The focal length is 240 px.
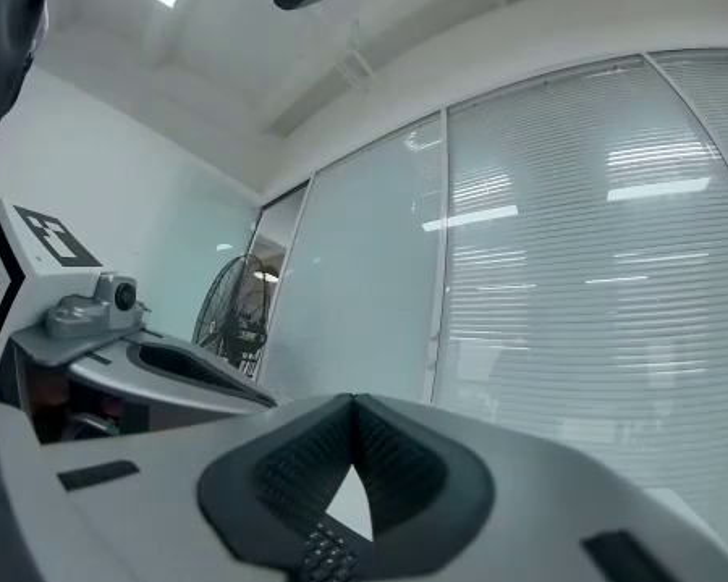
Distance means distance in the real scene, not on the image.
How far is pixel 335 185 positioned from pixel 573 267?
4.162 ft

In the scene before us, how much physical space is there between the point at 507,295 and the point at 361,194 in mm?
878

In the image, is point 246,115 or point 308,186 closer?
point 308,186

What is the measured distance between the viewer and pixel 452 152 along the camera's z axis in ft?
3.057

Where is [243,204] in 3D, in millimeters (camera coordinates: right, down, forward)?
(-1145, -823, 2087)

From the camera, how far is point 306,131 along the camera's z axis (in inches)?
78.28

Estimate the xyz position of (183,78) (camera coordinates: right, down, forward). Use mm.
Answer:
(-1813, -2158, 1600)

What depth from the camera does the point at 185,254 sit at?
1712 mm

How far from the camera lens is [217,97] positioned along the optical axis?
6.106ft

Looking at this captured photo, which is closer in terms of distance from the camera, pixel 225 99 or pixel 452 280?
pixel 452 280

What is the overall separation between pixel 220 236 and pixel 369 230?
154.4 cm

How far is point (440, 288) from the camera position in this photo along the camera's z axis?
2.697 ft

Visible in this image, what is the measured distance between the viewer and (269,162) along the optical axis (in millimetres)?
2278

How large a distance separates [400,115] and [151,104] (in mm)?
2311

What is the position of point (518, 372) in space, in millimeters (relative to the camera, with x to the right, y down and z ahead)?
(420, 224, 593)

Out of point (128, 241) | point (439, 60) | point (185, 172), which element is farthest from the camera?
point (185, 172)

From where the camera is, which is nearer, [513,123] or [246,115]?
[513,123]

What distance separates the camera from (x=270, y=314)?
55.80 inches

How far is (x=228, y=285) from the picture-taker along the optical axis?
3.889 feet

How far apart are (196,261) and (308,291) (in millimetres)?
1244

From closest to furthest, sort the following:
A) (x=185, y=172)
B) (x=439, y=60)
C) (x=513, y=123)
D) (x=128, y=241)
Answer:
1. (x=513, y=123)
2. (x=439, y=60)
3. (x=128, y=241)
4. (x=185, y=172)

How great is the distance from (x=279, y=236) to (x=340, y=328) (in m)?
1.133

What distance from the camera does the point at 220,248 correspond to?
1.930m
